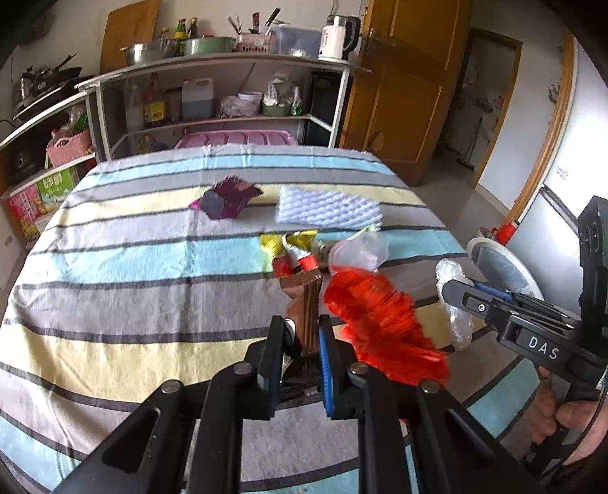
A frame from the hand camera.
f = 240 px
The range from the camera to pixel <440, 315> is 185 millimeters.
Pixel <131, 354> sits 119 millimeters from the camera.
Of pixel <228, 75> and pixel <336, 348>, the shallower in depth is pixel <336, 348>.
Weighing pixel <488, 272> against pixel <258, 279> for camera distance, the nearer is pixel <258, 279>.
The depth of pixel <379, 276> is 148 millimeters.
